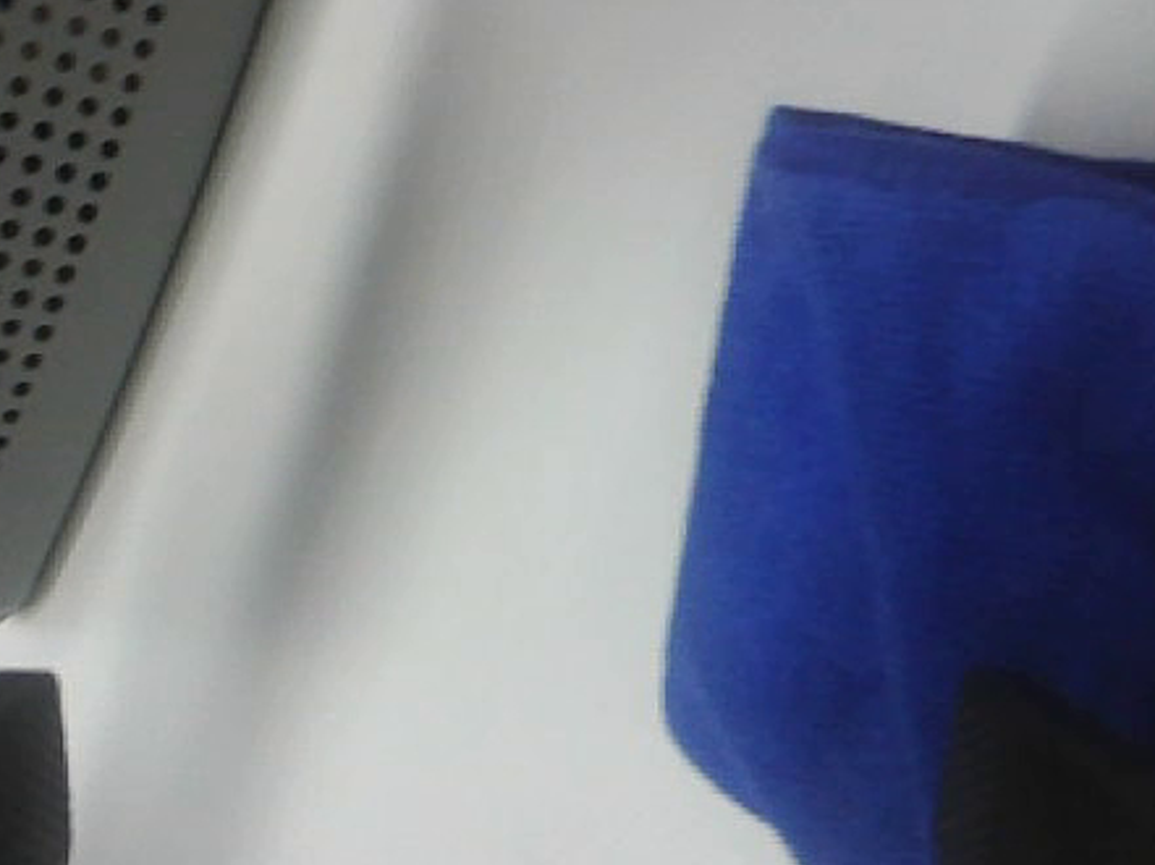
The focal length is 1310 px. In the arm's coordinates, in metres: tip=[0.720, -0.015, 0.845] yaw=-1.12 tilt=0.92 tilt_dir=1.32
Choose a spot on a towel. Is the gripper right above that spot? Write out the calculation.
Towel: at (1027, 444)
Going straight down, the gripper lands at: (756, 748)
Error right in the picture ≈ 0.033 m
Error up in the picture ≈ 0.032 m
Picture right, in the arm's axes = (cos(yaw), sin(yaw)) = (cos(-1.12), sin(-1.12)) = (0.436, -0.900)
Picture up, in the arm's axes = (-sin(yaw), cos(yaw)) = (0.900, 0.436)
Move = error right · picture right + error up · picture up = 0.033 · (0.436, -0.900) + 0.032 · (0.900, 0.436) = (0.043, -0.016) m
New position = tip + move = (0.720, -0.015) + (0.043, -0.016) = (0.763, -0.031) m
Length of the move = √(0.043² + (-0.016)²) = 0.046 m
Lined up (within 0.02 m)? 0.046 ≥ 0.02, so no
